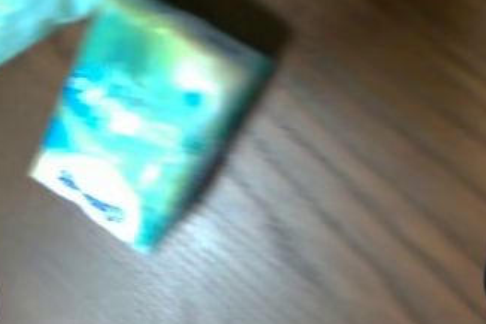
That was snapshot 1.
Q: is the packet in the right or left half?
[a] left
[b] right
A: [a]
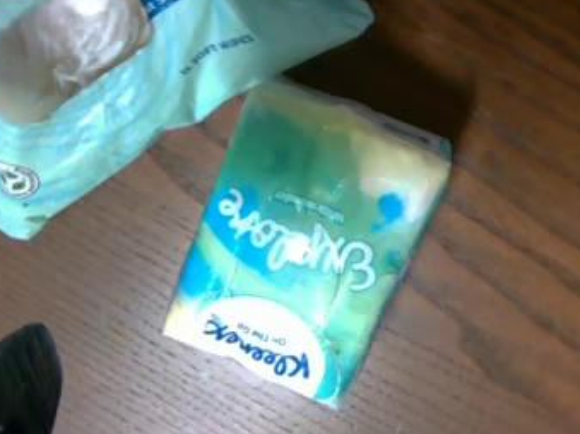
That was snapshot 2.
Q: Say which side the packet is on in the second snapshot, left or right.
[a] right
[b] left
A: [b]
